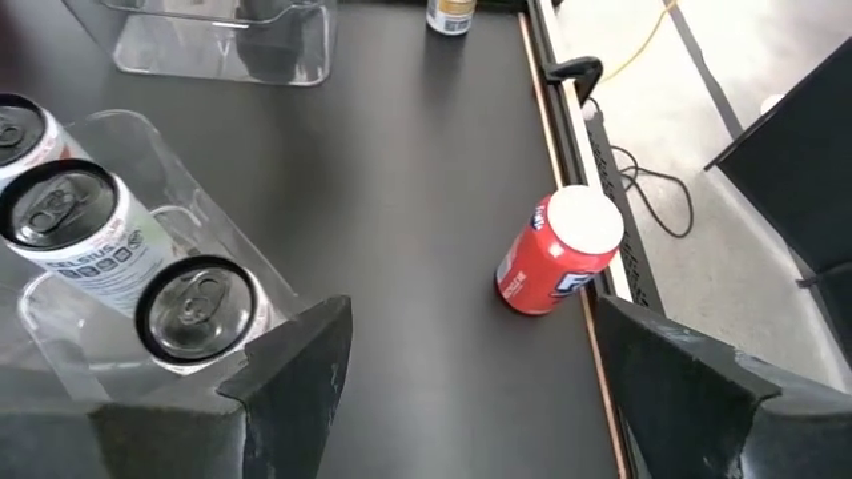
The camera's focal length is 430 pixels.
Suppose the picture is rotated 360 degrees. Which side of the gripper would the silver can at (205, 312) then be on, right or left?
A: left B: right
A
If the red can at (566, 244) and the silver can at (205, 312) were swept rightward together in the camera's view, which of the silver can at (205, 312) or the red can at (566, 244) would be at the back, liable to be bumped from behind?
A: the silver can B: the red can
A
